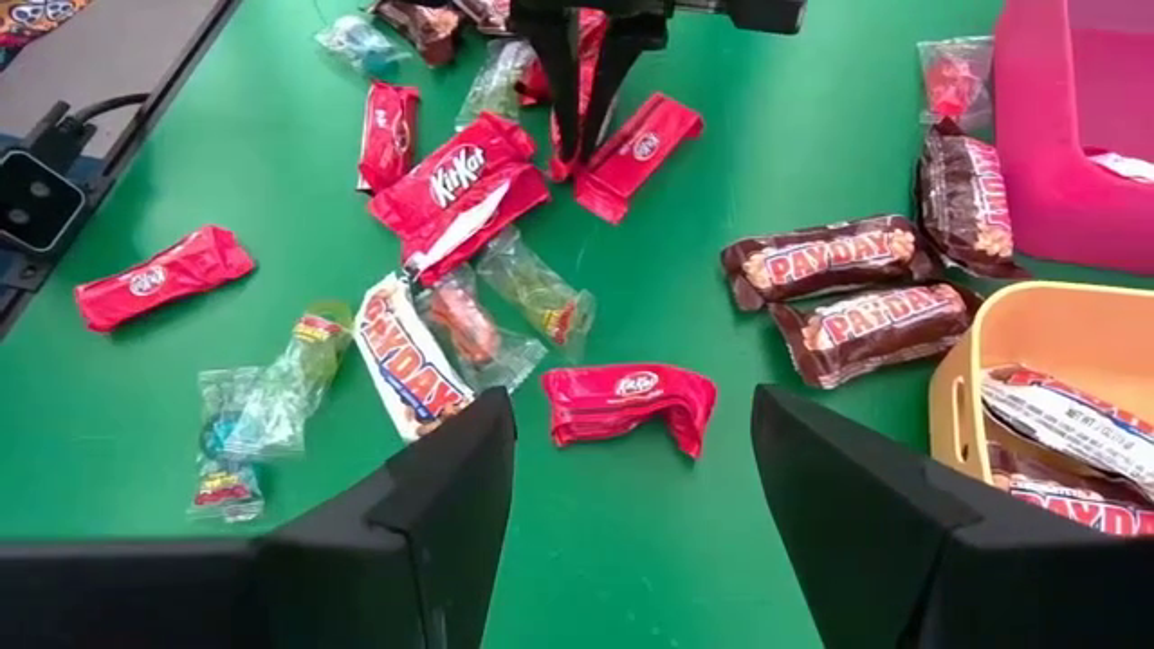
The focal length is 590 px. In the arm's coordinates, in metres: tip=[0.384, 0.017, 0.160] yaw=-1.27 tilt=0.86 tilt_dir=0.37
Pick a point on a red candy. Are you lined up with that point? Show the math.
Red candy: pixel (206, 260)
Spot straight below the gripper: (627, 545)
Error right in the picture ≈ -0.221 m
Error up in the picture ≈ 0.142 m
Picture right, in the arm's axes = (cos(yaw), sin(yaw)) = (cos(-1.27), sin(-1.27)) = (0.296, -0.955)
Picture up, in the arm's axes = (-sin(yaw), cos(yaw)) = (0.955, 0.296)
Move = error right × picture right + error up × picture up = -0.221 × (0.296, -0.955) + 0.142 × (0.955, 0.296) = (0.070, 0.253) m
Goal = tip + move = (0.384, 0.017) + (0.070, 0.253) = (0.454, 0.270) m
Length of the move = √(0.070² + 0.253²) = 0.263 m
Lined up (within 0.02 m)? 0.263 ≥ 0.02, so no
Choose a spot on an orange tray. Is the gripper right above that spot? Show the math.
Orange tray: pixel (1071, 330)
Spot straight below the gripper: (627, 545)
Error right in the picture ≈ 0.183 m
Error up in the picture ≈ 0.075 m
Picture right, in the arm's axes = (cos(yaw), sin(yaw)) = (cos(-1.27), sin(-1.27)) = (0.296, -0.955)
Picture up, in the arm's axes = (-sin(yaw), cos(yaw)) = (0.955, 0.296)
Move = error right × picture right + error up × picture up = 0.183 × (0.296, -0.955) + 0.075 × (0.955, 0.296) = (0.126, -0.153) m
Goal = tip + move = (0.384, 0.017) + (0.126, -0.153) = (0.510, -0.136) m
Length of the move = √(0.126² + (-0.153)²) = 0.198 m
Lined up (within 0.02 m)? 0.198 ≥ 0.02, so no
